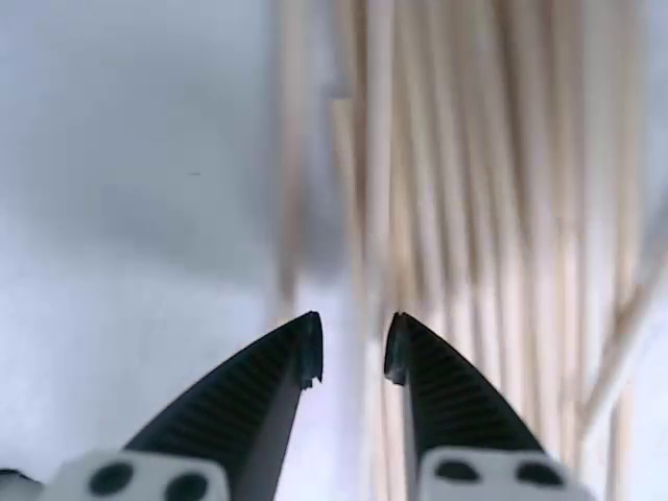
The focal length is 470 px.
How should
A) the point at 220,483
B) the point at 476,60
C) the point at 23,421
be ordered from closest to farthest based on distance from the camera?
the point at 220,483 < the point at 476,60 < the point at 23,421

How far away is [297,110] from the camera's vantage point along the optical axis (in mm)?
127

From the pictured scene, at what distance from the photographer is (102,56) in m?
0.120

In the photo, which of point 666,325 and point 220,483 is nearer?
point 220,483

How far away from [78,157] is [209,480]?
97mm

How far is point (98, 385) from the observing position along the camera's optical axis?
160 mm

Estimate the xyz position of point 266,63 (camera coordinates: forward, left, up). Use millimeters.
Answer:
(122, 16, 46)

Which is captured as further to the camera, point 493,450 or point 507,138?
point 507,138

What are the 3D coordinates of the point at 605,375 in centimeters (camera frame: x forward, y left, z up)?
(15.7, -9.2, -4.3)

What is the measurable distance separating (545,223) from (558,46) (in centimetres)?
4.6

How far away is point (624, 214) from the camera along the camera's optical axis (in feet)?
0.451

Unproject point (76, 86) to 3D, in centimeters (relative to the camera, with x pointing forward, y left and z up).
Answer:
(12.3, 6.5, 4.1)

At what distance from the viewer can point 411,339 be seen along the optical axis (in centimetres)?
11.6

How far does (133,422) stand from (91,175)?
3.48 inches

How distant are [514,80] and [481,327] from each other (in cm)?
7.1

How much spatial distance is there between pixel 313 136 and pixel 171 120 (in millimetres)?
38

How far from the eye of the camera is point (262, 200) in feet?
0.448

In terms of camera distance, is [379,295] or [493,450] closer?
[493,450]

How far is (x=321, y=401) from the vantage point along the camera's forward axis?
16.5 centimetres

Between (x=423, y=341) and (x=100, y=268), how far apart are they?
97mm

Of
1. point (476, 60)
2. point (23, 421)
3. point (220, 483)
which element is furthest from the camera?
point (23, 421)

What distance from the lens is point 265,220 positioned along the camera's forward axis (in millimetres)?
139

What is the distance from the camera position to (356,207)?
137mm
